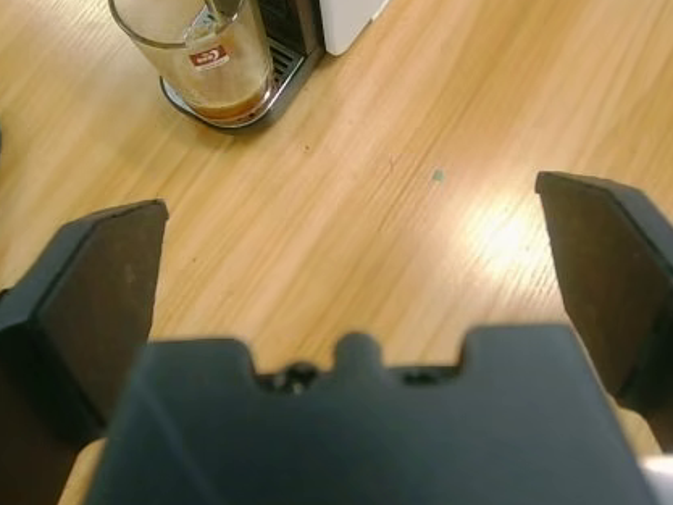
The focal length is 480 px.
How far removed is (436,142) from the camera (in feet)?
1.077

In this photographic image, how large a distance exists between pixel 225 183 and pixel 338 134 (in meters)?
0.085

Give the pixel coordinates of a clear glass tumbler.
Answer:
[189, 21]

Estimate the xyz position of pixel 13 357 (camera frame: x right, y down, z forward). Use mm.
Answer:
(-49, 16, 74)

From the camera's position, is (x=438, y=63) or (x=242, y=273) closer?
(x=242, y=273)

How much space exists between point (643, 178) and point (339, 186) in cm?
20.4

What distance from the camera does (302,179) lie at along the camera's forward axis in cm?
32.7

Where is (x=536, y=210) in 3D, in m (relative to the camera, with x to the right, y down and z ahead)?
(0.133, -0.028, 0.314)

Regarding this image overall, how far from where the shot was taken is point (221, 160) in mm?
334

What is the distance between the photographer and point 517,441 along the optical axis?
0.047 m

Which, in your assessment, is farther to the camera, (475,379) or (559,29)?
(559,29)

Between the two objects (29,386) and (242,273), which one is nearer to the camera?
(29,386)

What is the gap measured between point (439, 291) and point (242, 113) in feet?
0.561

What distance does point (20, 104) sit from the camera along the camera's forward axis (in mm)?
350

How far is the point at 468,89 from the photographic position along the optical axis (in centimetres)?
33.6

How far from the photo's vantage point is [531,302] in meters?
0.302

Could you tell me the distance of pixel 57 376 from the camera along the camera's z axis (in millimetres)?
80

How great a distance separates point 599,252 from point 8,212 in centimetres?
36.7
